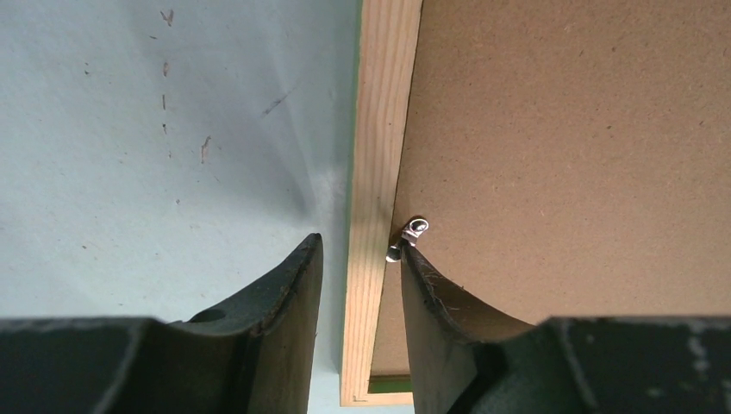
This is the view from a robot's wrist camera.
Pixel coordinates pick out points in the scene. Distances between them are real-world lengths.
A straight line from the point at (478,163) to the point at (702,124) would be 0.08m long.
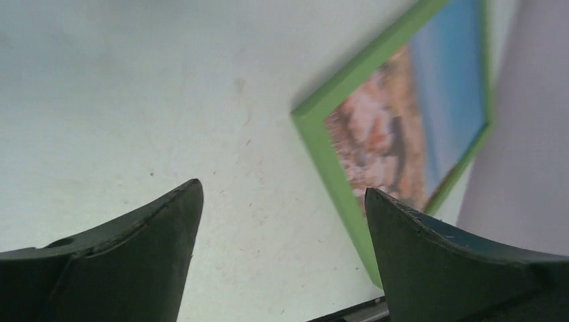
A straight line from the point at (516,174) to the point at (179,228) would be 0.71m long.
